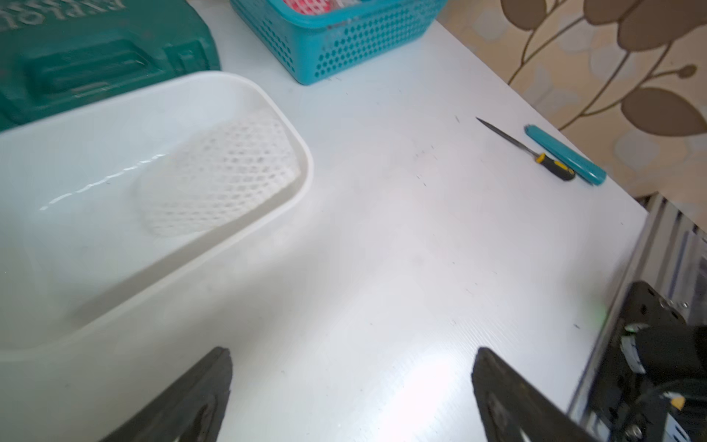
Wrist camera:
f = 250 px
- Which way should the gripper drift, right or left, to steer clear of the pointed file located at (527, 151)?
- Left
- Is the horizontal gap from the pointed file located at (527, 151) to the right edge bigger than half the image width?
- No
